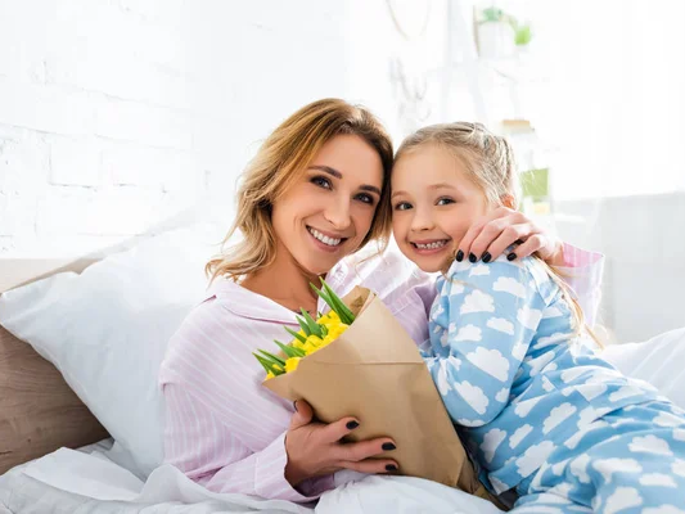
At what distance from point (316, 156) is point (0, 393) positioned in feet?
2.53

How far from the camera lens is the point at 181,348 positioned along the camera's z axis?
121cm

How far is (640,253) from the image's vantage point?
7.91 feet

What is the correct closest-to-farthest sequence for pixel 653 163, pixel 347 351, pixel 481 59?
pixel 347 351
pixel 653 163
pixel 481 59

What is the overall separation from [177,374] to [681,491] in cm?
78

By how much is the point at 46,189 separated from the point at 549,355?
1083 millimetres

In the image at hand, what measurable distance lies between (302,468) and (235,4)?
4.85 feet

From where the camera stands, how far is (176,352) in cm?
121

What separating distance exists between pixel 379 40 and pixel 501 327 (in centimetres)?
195

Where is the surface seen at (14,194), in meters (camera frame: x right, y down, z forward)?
(-0.67, -0.13, 1.43)

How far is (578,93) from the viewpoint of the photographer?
8.44 ft

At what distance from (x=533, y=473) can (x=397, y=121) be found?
2.00 m

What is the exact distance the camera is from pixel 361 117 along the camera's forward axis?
1401 mm

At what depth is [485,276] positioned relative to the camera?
105 centimetres

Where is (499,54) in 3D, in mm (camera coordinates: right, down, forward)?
(667, -861, 2912)

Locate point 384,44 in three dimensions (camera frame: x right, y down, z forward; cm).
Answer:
(17, -84, 273)

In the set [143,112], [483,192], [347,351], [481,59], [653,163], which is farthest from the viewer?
[481,59]

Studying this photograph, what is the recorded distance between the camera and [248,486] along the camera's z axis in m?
1.08

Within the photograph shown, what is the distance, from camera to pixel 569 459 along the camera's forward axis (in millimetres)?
921

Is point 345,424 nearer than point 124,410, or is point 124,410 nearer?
point 345,424

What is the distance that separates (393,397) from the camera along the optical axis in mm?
937

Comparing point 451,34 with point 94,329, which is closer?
point 94,329
